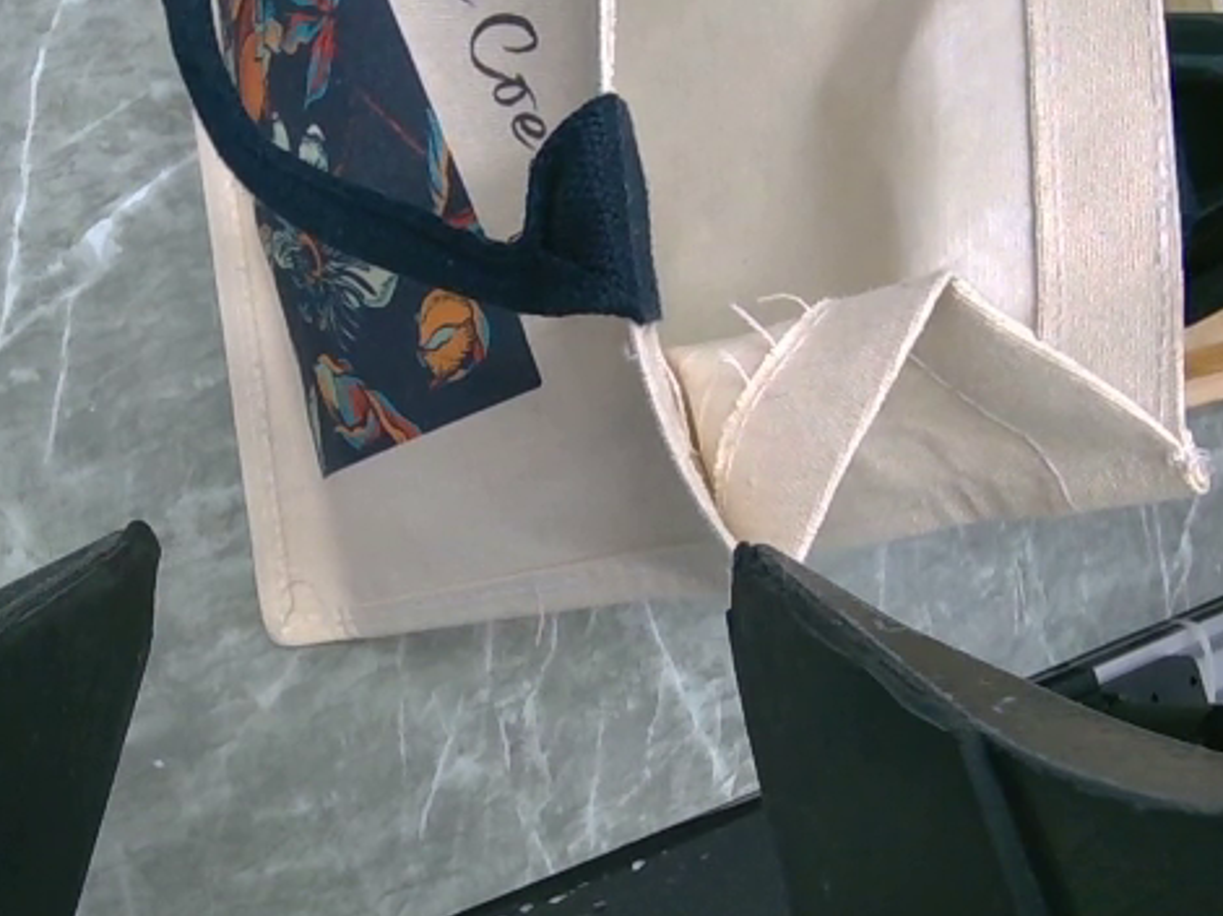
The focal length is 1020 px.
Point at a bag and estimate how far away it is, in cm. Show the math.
Position in the image: (862, 42)
Edge pixels: (213, 228), (1169, 137)
Span in the image = sqrt((1169 - 213)**2 + (228 - 137)**2) = 960 px
True span ~ 29.6 cm
Distance = focal length * true span / span in the image = 1020 * 29.6 / 960 = 31.4 cm
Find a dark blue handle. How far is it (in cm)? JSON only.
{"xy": [578, 261], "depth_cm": 16.4}
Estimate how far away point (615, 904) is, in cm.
39.7
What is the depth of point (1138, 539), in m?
0.60
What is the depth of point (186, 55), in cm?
26.6
